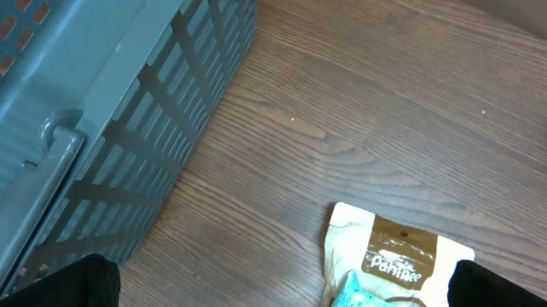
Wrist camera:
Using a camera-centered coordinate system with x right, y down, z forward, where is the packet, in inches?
(4.4, 4.3, 13.8)
